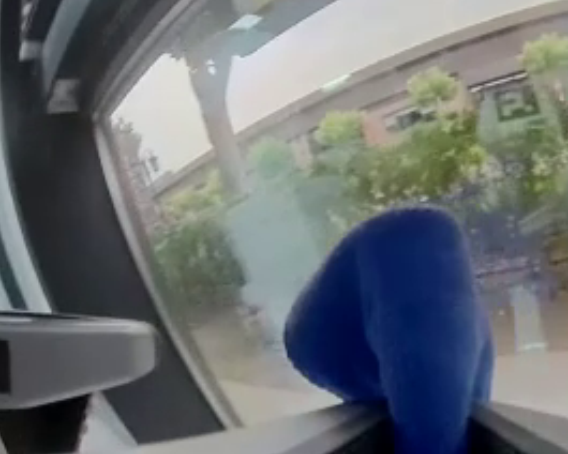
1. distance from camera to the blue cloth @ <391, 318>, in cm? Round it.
9 cm
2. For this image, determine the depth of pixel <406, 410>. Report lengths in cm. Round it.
8 cm
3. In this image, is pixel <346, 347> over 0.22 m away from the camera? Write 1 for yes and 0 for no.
0
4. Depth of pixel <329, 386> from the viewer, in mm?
114 mm
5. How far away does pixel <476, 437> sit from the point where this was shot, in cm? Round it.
7 cm
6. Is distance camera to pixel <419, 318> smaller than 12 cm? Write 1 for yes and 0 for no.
1
